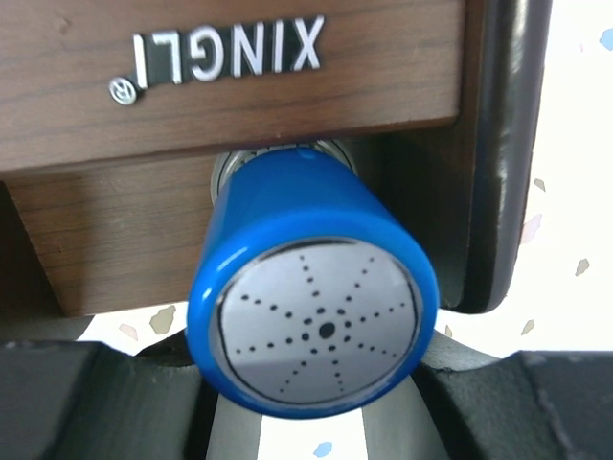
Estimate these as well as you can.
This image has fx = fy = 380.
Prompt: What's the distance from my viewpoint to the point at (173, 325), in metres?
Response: 0.207 m.

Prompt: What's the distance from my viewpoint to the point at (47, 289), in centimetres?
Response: 9.6 cm.

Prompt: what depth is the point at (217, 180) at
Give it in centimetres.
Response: 8.4 cm.

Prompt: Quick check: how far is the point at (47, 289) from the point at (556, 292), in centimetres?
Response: 25.9 cm.

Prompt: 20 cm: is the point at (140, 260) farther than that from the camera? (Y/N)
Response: N.

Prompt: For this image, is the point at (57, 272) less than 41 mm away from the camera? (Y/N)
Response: N.

